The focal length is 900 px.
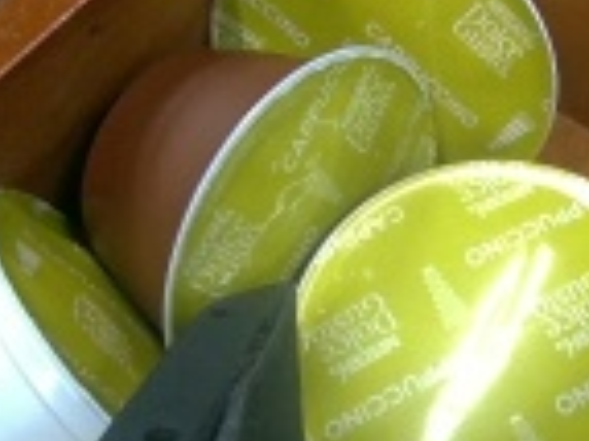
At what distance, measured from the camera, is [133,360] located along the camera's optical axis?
0.369 ft

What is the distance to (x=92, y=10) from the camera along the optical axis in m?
0.117

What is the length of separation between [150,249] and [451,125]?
51 mm

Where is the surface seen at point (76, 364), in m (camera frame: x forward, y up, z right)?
(0.097, -0.015, -0.022)

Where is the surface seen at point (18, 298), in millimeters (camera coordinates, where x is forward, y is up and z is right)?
(96, -8, -27)

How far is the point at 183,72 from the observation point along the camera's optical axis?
12.4 cm

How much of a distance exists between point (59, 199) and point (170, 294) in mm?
32

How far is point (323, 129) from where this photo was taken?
114 mm

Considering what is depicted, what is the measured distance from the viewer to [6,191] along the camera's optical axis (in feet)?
0.387

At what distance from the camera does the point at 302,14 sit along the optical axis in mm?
134

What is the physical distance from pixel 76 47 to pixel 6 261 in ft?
0.102

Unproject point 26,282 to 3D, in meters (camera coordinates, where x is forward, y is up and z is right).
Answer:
(0.101, -0.007, -0.028)

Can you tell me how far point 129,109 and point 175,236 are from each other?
22mm

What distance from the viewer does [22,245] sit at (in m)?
0.109

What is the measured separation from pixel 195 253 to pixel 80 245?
2.9 centimetres

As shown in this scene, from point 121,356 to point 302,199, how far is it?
2.8 cm

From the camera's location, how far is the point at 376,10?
129mm

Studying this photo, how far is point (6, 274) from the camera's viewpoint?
98 mm
